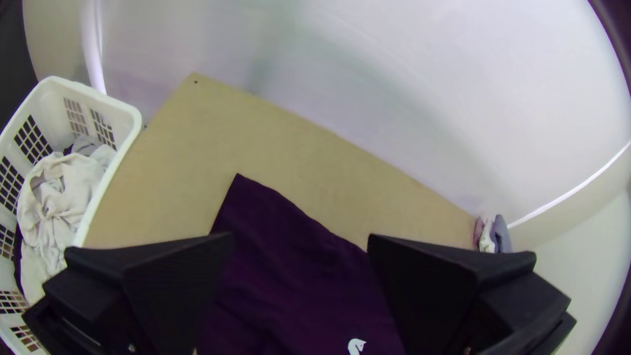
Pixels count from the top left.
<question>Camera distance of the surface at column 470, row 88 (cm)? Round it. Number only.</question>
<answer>37</answer>
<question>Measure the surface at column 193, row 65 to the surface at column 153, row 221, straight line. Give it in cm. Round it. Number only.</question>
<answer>39</answer>
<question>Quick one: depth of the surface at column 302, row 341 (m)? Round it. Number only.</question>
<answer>0.27</answer>
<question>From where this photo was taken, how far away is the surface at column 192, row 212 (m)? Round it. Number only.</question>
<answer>0.29</answer>
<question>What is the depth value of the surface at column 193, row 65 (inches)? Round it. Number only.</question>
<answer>18</answer>
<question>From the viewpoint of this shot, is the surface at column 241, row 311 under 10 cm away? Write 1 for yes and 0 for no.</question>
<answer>0</answer>
